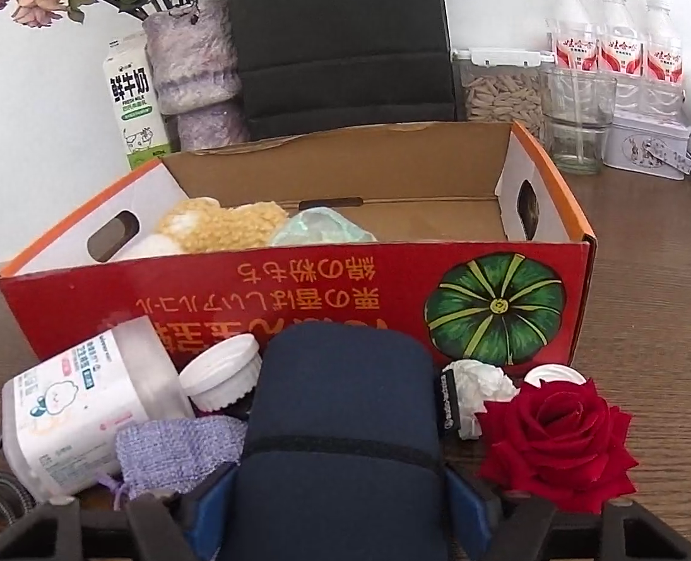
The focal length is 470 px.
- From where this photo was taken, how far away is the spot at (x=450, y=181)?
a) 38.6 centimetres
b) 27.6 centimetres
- a
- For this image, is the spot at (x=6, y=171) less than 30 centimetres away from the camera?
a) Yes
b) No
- b
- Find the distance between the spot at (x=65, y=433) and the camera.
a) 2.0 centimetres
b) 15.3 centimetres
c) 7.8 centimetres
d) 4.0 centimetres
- b
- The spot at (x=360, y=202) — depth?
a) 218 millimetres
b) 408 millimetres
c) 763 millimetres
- b
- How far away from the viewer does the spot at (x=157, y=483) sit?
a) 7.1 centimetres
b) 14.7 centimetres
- b
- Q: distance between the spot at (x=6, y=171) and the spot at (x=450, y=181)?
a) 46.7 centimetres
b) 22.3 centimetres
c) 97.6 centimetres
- c
